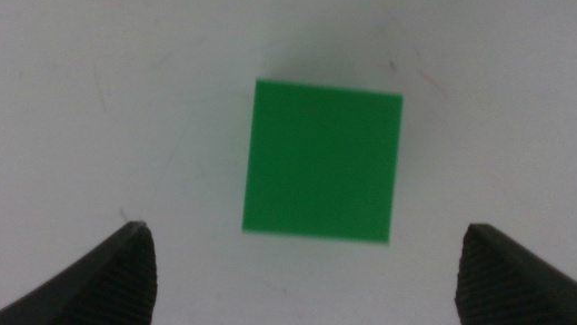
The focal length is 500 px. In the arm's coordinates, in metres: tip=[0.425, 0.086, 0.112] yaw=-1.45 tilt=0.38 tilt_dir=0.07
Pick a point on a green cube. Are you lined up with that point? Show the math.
Green cube: pixel (322, 160)
Where the gripper would land: (298, 221)
Error right in the image ≈ 0.007 m
Error up in the image ≈ 0.020 m
Image right, in the arm's axes = (cos(yaw), sin(yaw)) = (cos(-1.45), sin(-1.45)) = (0.121, -0.993)
Image up, in the arm's axes = (-sin(yaw), cos(yaw)) = (0.993, 0.121)
Move = error right × image right + error up × image up = 0.007 × (0.121, -0.993) + 0.020 × (0.993, 0.121) = (0.021, -0.005) m
Goal = tip + move = (0.425, 0.086) + (0.021, -0.005) = (0.446, 0.081) m
Length of the move = √(0.021² + (-0.005)²) = 0.022 m
Lined up (within 0.02 m)? 0.022 ≥ 0.02, so no
